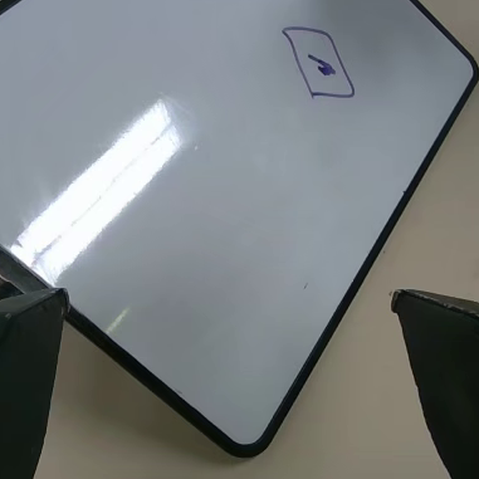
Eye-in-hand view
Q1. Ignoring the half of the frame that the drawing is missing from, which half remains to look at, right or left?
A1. Right.

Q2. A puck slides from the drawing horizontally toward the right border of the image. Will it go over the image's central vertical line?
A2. No.

